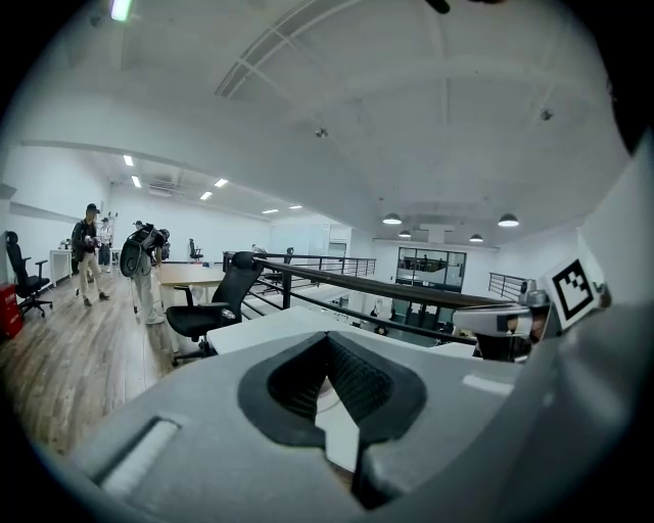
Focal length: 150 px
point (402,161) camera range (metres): 2.44
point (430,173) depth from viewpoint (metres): 2.58
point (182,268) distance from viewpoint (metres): 1.42
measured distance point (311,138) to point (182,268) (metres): 2.57
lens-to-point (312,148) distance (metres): 2.22
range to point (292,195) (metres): 2.49
